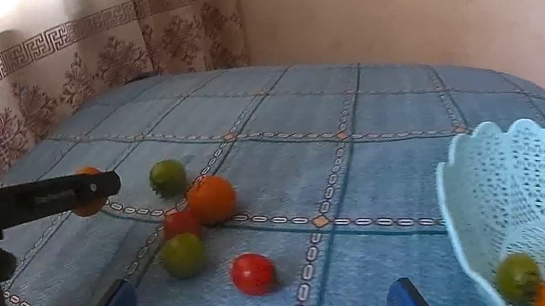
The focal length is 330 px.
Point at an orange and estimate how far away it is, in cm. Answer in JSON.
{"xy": [211, 199], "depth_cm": 25.0}
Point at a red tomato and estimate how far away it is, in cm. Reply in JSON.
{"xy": [253, 273], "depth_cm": 19.2}
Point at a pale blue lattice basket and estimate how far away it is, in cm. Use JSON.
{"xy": [533, 163], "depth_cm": 19.3}
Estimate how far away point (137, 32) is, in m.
0.677
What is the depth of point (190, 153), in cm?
36.2
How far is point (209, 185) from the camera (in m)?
0.255
